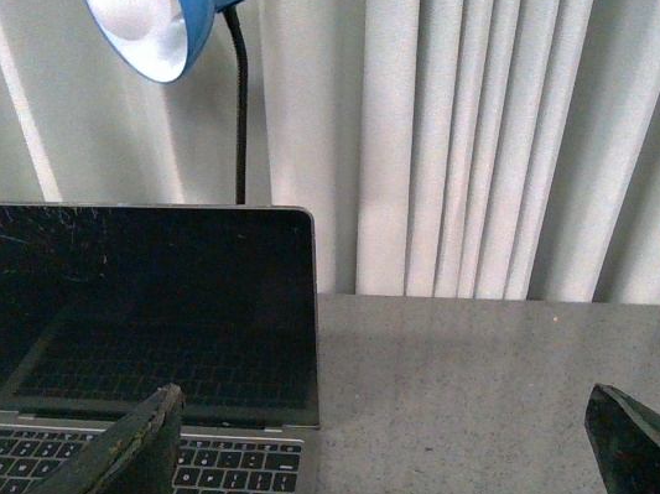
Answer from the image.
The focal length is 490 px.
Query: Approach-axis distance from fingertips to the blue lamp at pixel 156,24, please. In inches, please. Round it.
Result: 13 in
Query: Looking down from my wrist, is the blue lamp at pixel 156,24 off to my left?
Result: Yes
